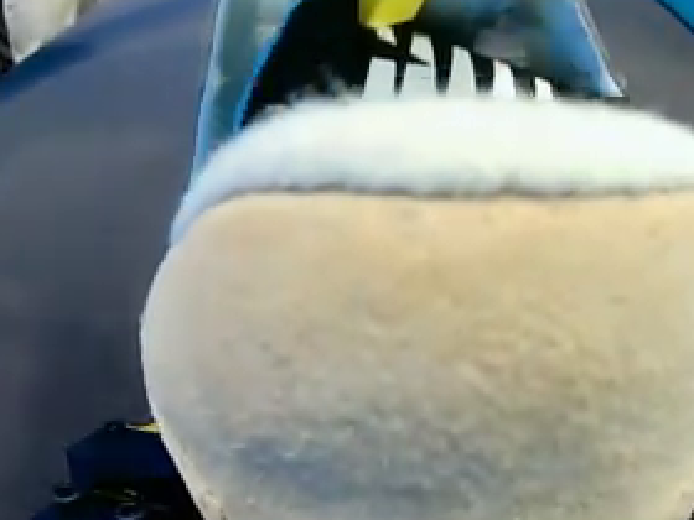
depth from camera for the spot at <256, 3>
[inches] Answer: 3.7 inches
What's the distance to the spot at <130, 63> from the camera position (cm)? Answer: 36.5 centimetres
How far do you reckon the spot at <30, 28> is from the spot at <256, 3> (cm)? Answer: 128.0 centimetres
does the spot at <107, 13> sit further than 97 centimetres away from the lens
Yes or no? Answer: No
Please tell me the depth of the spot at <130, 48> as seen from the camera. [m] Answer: 0.393 metres
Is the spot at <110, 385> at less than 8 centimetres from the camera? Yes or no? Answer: No
